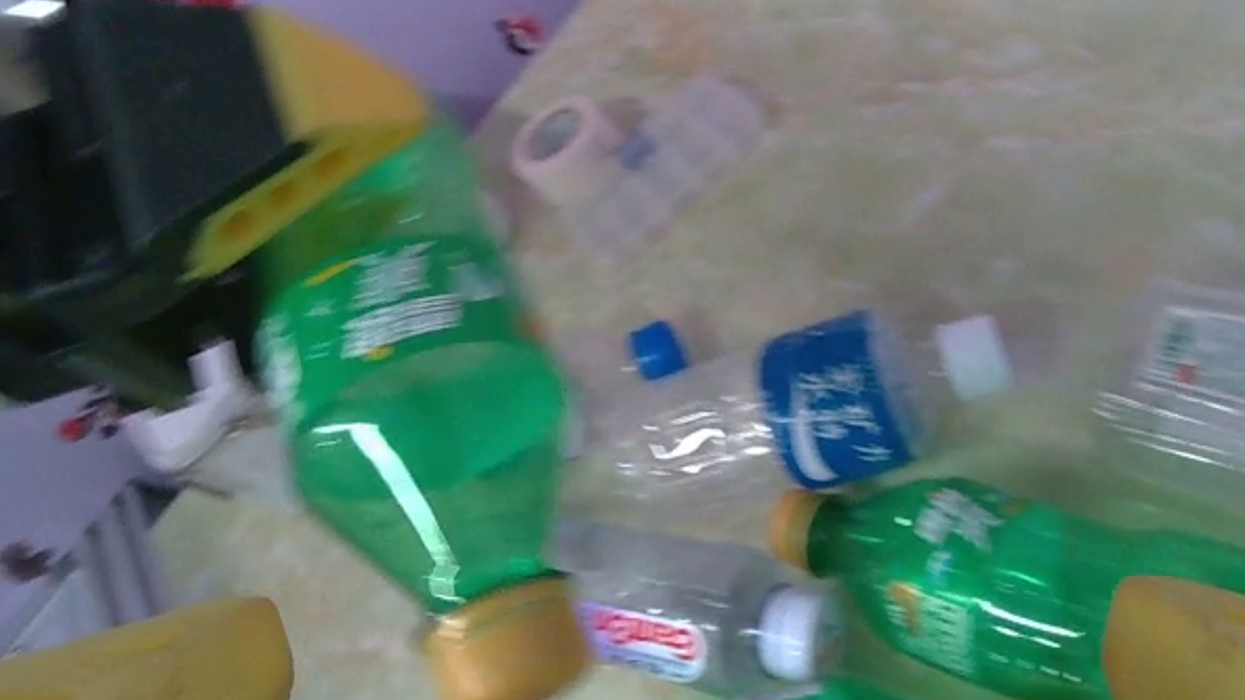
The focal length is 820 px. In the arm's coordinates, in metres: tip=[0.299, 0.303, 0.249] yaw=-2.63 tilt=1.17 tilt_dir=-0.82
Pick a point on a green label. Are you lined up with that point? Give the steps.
Green label: pixel (394, 301)
Spot straight below the gripper: below the picture
Error right in the picture ~ -0.068 m
Error up in the picture ~ 0.076 m
Picture right, in the arm's axes = (cos(yaw), sin(yaw)) = (cos(-2.63), sin(-2.63)) = (-0.872, -0.490)
Picture up, in the arm's axes = (-sin(yaw), cos(yaw)) = (0.490, -0.872)
Move = error right * picture right + error up * picture up = -0.068 * (-0.872, -0.490) + 0.076 * (0.490, -0.872) = (0.097, -0.033) m
Target = tip + move = (0.299, 0.303) + (0.097, -0.033) = (0.396, 0.270) m
Distance to move = sqrt(0.097**2 + (-0.033)**2) = 0.102 m
Lined up (within 0.02 m)? 0.102 >= 0.02, so no
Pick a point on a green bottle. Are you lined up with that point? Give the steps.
Green bottle: pixel (417, 396)
Spot straight below the gripper: below the picture
Error right in the picture ~ -0.064 m
Error up in the picture ~ 0.057 m
Picture right, in the arm's axes = (cos(yaw), sin(yaw)) = (cos(-2.63), sin(-2.63)) = (-0.872, -0.490)
Picture up, in the arm's axes = (-sin(yaw), cos(yaw)) = (0.490, -0.872)
Move = error right * picture right + error up * picture up = -0.064 * (-0.872, -0.490) + 0.057 * (0.490, -0.872) = (0.084, -0.018) m
Target = tip + move = (0.299, 0.303) + (0.084, -0.018) = (0.383, 0.285) m
Distance to move = sqrt(0.084**2 + (-0.018)**2) = 0.086 m
Lined up (within 0.02 m)? 0.086 >= 0.02, so no
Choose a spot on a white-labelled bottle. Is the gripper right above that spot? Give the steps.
White-labelled bottle: pixel (707, 616)
Spot straight below the gripper: below the picture
Error right in the picture ~ -0.094 m
Error up in the picture ~ 0.066 m
Picture right, in the arm's axes = (cos(yaw), sin(yaw)) = (cos(-2.63), sin(-2.63)) = (-0.872, -0.490)
Picture up, in the arm's axes = (-sin(yaw), cos(yaw)) = (0.490, -0.872)
Move = error right * picture right + error up * picture up = -0.094 * (-0.872, -0.490) + 0.066 * (0.490, -0.872) = (0.114, -0.011) m
Target = tip + move = (0.299, 0.303) + (0.114, -0.011) = (0.413, 0.292) m
Distance to move = sqrt(0.114**2 + (-0.011)**2) = 0.115 m
Lined up (within 0.02 m)? 0.115 >= 0.02, so no
